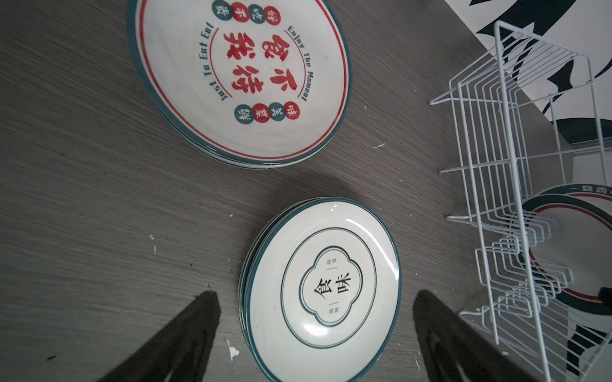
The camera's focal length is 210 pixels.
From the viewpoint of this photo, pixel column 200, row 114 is 179 millimetres away.
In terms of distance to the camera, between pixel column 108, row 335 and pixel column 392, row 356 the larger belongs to pixel column 392, row 356.
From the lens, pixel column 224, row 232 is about 216 millimetres away.
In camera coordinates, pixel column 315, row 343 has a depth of 207 millimetres.
